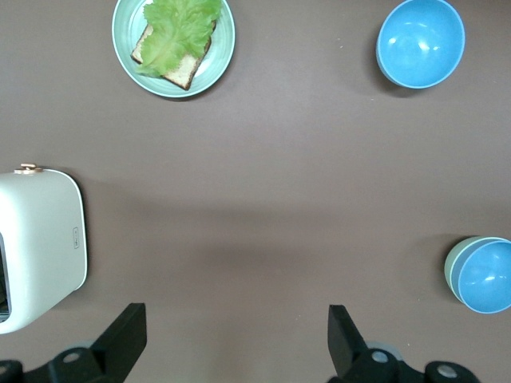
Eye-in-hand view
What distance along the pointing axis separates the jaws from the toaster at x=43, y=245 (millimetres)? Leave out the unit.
293
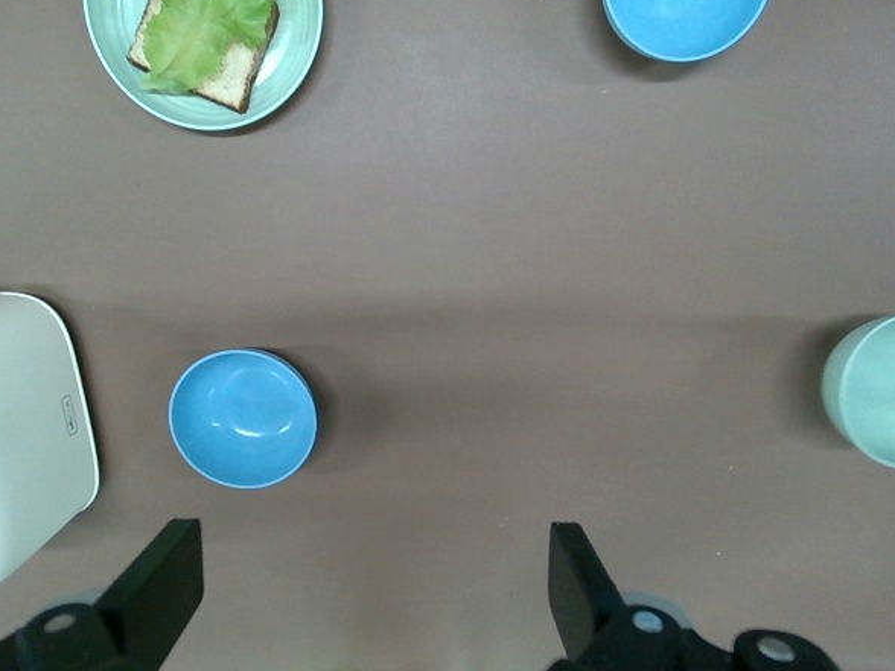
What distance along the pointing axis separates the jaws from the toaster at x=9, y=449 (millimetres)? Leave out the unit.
301
